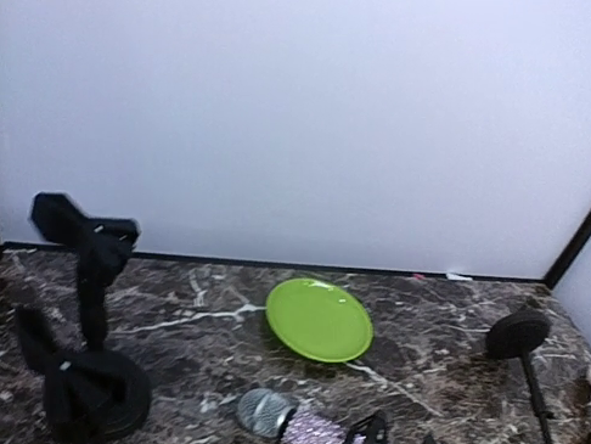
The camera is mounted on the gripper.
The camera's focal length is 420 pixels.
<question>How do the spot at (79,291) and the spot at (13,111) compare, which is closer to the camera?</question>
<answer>The spot at (79,291).</answer>
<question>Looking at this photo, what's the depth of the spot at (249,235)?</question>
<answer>63.6 centimeters.</answer>
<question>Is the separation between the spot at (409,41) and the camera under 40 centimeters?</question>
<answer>Nope.</answer>
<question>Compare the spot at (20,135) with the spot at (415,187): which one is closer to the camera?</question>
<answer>The spot at (20,135).</answer>
